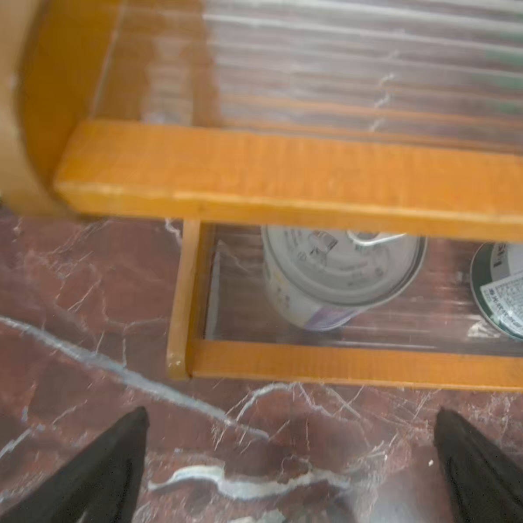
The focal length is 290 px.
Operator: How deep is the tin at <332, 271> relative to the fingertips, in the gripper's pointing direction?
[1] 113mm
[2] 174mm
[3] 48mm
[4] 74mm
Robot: [3] 48mm
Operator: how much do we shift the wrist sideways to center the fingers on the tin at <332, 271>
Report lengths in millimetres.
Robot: 19mm to the right
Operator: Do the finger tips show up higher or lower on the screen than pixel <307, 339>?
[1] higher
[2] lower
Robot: [2] lower
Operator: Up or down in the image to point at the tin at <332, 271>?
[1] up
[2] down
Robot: [1] up
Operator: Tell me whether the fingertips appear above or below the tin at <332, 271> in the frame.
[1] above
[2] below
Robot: [2] below
